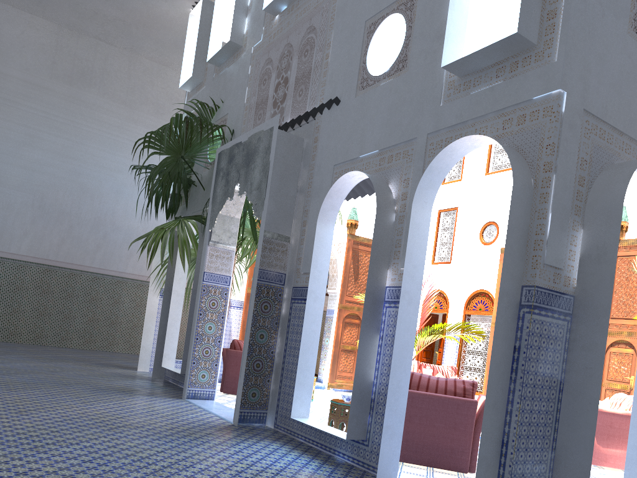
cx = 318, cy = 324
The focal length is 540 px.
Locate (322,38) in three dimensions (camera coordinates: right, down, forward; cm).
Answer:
(3, -228, 432)

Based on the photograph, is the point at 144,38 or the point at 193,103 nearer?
the point at 193,103

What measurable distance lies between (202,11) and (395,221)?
4.98 m

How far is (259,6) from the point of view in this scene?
5.48 m

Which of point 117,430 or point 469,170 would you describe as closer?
point 117,430

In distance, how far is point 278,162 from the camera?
426 cm

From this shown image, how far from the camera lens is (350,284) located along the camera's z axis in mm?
8757

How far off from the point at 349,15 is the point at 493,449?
329 centimetres

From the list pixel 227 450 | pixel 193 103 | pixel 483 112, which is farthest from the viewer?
pixel 193 103

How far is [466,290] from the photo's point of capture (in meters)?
8.83

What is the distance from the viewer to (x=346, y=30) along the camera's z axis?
13.2 feet

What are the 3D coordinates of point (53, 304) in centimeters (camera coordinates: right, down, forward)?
(-439, -35, 901)

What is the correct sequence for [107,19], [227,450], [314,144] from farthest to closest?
1. [107,19]
2. [314,144]
3. [227,450]

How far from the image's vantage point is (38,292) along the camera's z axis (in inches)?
350

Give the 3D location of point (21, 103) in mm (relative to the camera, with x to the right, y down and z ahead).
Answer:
(-4687, -3494, 8599)

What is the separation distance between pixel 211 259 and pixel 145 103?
5.94 meters

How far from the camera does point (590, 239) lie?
2.56 metres

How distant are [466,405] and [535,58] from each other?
2.20 meters

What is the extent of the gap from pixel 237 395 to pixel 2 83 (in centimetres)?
742

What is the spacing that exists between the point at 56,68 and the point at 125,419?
24.8 ft

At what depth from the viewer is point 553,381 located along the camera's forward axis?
8.34 ft

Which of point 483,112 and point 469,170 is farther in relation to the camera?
point 469,170

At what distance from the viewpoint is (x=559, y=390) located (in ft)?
8.44
